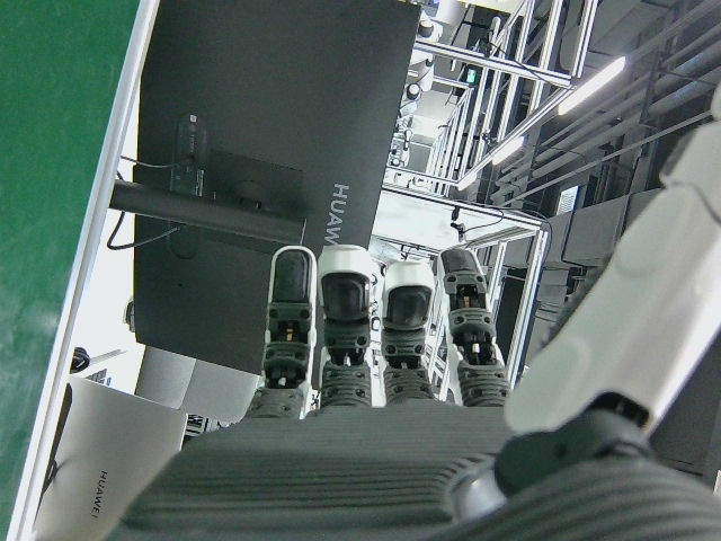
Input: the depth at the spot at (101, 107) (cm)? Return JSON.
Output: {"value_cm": 23.3}
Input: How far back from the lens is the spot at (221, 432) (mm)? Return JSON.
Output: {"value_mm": 120}
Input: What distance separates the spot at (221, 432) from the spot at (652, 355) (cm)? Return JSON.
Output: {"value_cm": 9.0}
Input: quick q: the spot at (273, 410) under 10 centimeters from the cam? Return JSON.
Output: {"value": false}
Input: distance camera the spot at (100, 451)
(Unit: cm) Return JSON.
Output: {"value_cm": 77.9}
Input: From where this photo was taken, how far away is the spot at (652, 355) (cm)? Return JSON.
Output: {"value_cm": 7.6}
